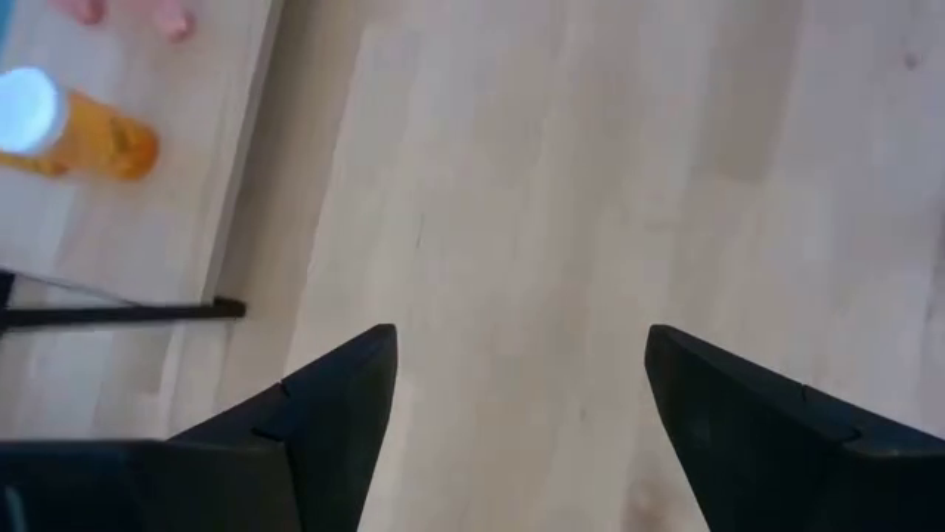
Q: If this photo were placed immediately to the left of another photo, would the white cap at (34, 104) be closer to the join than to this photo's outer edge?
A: No.
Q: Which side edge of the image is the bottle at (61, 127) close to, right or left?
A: Left.
